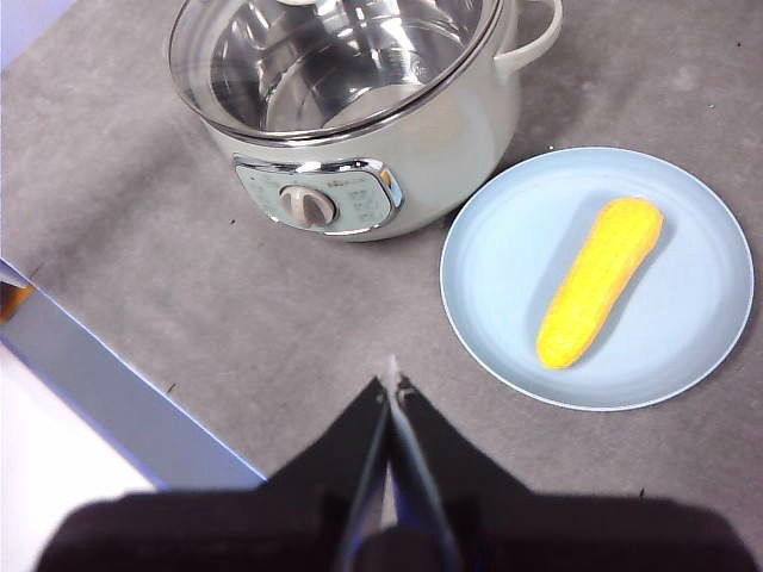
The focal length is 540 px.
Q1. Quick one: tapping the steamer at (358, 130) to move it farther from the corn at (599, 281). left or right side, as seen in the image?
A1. Right

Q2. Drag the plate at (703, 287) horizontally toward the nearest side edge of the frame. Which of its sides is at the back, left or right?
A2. Left

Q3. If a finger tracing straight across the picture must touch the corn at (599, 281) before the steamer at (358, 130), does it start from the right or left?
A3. Right

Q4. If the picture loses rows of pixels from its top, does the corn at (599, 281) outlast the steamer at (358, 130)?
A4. Yes

